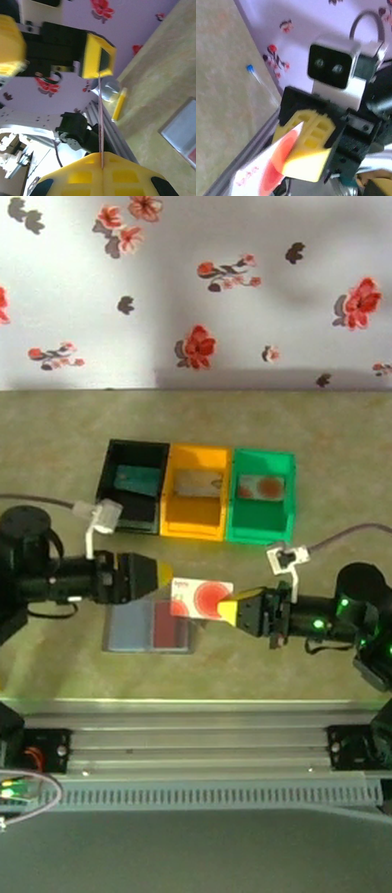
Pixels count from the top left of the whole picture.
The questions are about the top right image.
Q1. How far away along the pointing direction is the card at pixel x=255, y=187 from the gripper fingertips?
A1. 29 mm.

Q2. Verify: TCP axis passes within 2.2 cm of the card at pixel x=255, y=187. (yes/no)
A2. No.

